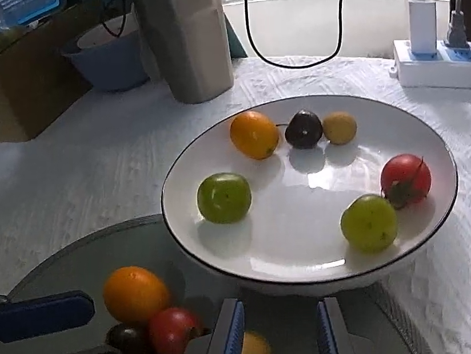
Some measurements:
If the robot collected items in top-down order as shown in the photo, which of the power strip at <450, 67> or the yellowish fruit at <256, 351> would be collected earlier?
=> The power strip
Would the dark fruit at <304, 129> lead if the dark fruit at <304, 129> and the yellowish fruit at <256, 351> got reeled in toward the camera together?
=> No
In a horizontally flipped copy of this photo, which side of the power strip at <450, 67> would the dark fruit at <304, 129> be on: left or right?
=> Right
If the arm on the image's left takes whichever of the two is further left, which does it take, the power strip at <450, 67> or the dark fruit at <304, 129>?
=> The dark fruit
